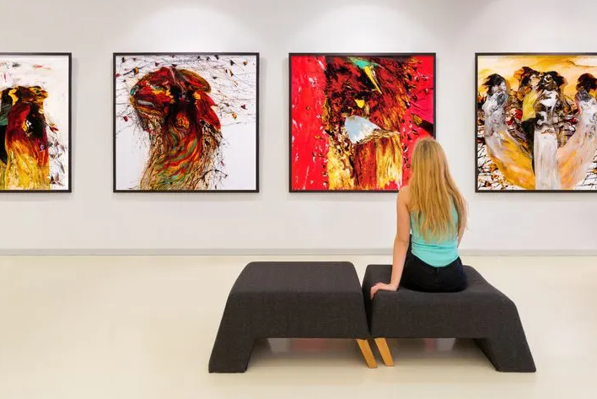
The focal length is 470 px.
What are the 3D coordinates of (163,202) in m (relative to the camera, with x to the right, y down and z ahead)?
(-1.82, 0.05, 6.37)

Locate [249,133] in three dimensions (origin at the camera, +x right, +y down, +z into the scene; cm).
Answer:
(-66, -88, 630)

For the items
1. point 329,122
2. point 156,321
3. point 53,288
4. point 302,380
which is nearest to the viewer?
point 302,380

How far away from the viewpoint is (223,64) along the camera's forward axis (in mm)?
6275

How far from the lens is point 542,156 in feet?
20.5

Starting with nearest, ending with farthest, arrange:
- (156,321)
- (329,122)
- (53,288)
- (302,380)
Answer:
(302,380) → (156,321) → (53,288) → (329,122)

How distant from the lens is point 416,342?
3.20m

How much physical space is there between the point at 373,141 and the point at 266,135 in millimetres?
1435

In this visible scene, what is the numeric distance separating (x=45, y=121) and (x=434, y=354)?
19.0ft

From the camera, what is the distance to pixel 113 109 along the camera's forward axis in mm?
6318

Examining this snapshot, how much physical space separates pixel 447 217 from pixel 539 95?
13.9ft

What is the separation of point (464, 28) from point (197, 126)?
3.79 meters

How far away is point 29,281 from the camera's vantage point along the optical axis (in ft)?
16.3

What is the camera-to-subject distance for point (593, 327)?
350 cm

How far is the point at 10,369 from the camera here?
2.78 m

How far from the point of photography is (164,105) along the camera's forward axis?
6.27 metres

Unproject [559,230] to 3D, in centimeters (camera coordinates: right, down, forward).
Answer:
(351, 42, 633)

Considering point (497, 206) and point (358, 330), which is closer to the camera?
point (358, 330)

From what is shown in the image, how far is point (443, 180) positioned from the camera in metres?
2.94

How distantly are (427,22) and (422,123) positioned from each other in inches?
53.4

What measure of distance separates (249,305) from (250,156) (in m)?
3.75

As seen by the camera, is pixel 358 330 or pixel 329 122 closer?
pixel 358 330
